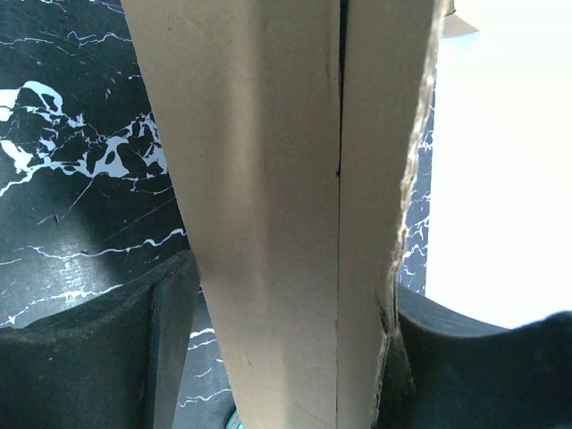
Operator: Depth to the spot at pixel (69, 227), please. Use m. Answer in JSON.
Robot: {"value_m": 0.223}
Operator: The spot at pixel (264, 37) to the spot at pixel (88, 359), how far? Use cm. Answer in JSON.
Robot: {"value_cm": 7.5}
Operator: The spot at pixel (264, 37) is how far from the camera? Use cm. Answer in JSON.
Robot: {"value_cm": 8.0}
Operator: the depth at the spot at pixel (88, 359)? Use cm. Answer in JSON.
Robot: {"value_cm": 6.1}
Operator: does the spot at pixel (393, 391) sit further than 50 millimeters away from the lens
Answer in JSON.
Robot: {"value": true}
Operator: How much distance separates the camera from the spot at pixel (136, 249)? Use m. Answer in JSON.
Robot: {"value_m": 0.253}
